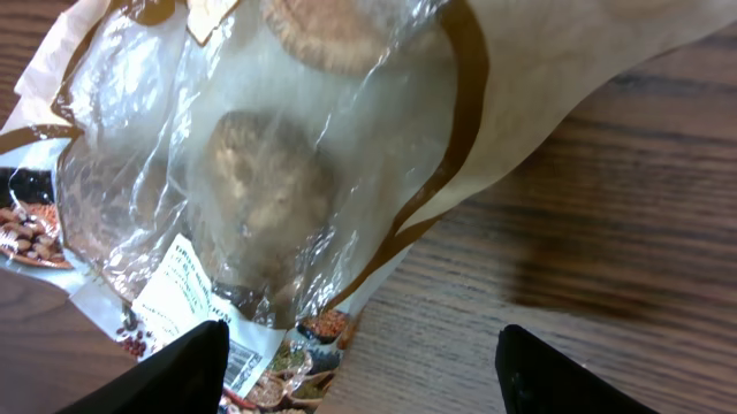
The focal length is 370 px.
For the tool tip to get to the bag @ 249,138, move it one inch to the left, two inches up and one inch forward.
